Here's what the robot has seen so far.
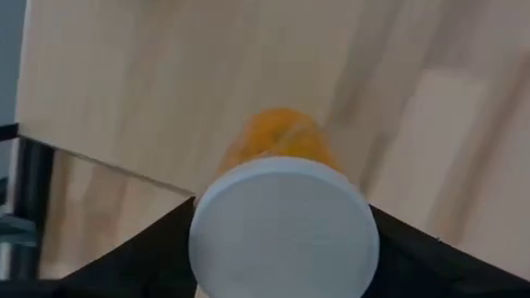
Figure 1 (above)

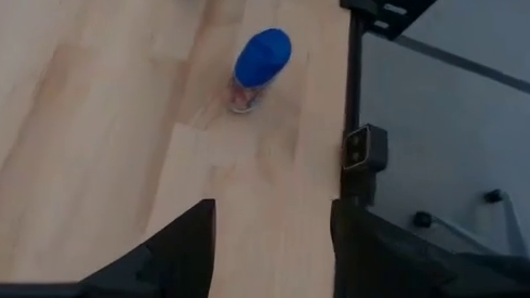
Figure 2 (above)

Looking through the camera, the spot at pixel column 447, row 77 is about 182.8 cm away.
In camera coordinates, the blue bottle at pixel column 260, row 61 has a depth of 32.8 cm.
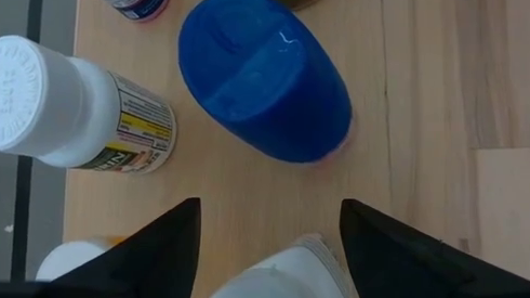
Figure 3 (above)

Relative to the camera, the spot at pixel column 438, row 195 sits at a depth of 21.1 cm.
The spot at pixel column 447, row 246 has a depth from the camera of 7.6 cm.
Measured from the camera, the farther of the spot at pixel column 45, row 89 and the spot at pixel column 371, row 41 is the spot at pixel column 371, row 41.
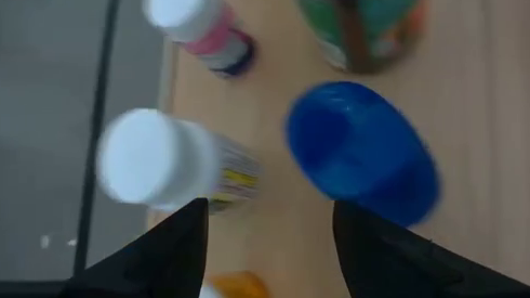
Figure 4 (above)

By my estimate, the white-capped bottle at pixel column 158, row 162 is 15.1 cm from the camera.
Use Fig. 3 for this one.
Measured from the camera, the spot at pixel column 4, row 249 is 129.1 cm away.
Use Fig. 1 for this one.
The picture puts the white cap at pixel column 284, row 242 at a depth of 7.9 cm.
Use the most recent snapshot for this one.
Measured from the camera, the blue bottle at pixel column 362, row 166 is 12.0 cm away.
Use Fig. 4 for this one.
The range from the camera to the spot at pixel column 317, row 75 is 23.3 cm.
